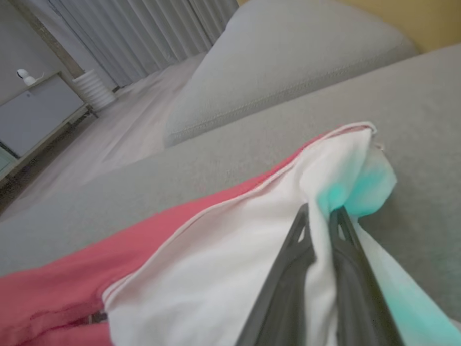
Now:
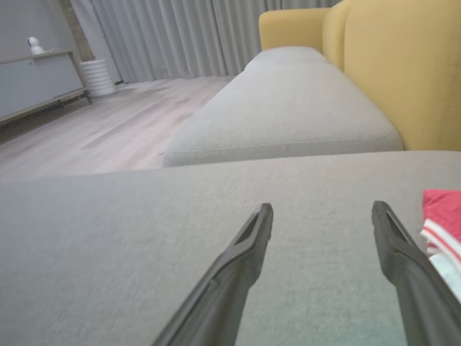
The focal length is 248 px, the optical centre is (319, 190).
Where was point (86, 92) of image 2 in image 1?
[89, 108]
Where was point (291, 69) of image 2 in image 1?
[272, 12]
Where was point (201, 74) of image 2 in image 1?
[188, 55]
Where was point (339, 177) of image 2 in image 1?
[350, 102]
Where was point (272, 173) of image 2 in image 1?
[269, 122]
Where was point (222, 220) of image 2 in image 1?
[219, 188]
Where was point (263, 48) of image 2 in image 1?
[240, 3]
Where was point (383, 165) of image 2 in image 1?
[402, 74]
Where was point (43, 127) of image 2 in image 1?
[63, 152]
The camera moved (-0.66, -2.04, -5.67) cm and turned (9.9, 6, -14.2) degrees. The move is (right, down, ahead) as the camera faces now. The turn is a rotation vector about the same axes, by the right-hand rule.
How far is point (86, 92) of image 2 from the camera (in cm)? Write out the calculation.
Match in image 1: (89, 108)
Lens distortion: too large to triangulate
Depth by eye ≈ 230.0 cm
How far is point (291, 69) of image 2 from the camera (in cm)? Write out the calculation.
Match in image 1: (272, 12)
Lens distortion: small
Corrected for the turn = (272, 12) rotated by (-9.9, -6, 14.2) degrees = (288, 60)
Disparity in y = 60 − 69 = -9 px, too small to triangulate
Depth by eye ≈ 110.6 cm
